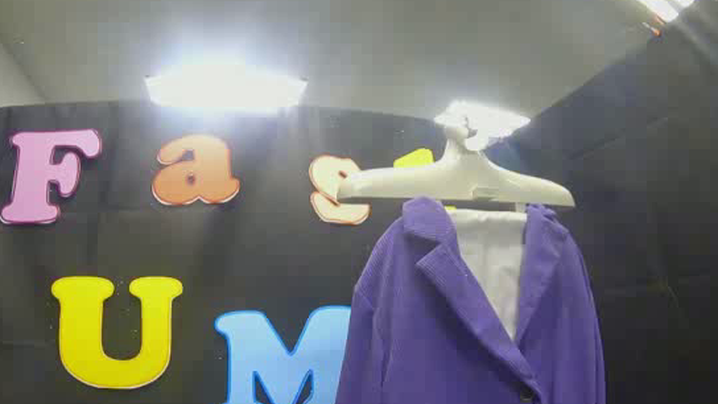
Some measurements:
From the viewpoint of this photo, the white shirt near (494, 266) is 22.3 in away.
The purple jacket near (466, 370) appears at a camera distance of 18.6 in.
By my estimate, the spot at (446, 376) is 18.2 in from the camera.
Of the two, the spot at (29, 236) and the spot at (481, 23), the one nearest the camera is the spot at (29, 236).
When the spot at (367, 118) and the spot at (495, 57) are compared by camera distance, the farther is the spot at (495, 57).
From the camera's viewpoint, the farther of the spot at (512, 218) and the spot at (350, 136) is the spot at (350, 136).
